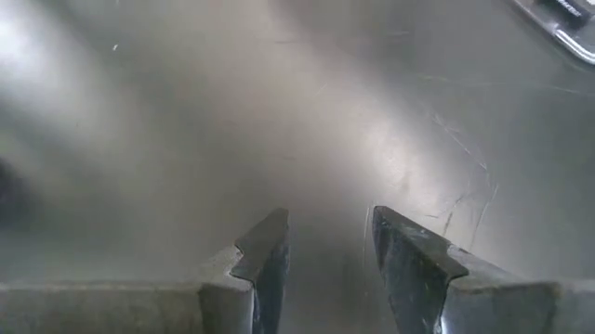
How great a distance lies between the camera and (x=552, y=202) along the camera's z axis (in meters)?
0.156

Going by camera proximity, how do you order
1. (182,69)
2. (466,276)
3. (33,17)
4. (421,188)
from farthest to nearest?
(33,17)
(182,69)
(421,188)
(466,276)

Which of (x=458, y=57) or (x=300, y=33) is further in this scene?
(x=300, y=33)

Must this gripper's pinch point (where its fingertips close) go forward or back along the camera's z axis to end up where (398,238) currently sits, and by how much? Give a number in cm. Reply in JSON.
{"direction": "back", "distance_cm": 2.8}

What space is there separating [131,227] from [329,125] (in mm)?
141

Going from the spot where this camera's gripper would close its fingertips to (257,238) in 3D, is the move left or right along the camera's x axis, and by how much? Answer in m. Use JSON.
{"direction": "left", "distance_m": 0.021}

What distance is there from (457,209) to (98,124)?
0.243 m

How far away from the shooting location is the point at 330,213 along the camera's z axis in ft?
0.567

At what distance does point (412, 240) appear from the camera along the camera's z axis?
0.076 m

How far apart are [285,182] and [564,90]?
0.167 metres

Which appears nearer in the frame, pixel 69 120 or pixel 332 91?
pixel 332 91

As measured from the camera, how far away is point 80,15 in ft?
0.806

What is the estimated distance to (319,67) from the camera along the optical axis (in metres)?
0.198

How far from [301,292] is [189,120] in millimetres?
132

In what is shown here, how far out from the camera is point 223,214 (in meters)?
0.184

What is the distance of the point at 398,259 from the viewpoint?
0.082m

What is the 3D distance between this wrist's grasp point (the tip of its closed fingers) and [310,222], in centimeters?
6.6

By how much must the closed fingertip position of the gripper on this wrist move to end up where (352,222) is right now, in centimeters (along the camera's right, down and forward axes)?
(2.0, 1.1, 6.1)

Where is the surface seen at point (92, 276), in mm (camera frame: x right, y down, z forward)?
(-129, 68, 188)

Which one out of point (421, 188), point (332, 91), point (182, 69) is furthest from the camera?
point (182, 69)

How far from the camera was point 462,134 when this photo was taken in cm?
17.2

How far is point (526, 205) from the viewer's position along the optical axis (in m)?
0.157

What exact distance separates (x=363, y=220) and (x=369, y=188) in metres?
0.018

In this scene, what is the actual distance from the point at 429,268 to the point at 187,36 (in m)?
0.226

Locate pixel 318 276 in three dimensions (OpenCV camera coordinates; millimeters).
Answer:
(11, 59, 165)

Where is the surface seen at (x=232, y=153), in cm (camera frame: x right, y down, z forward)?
(-4.1, -1.0, 19.3)
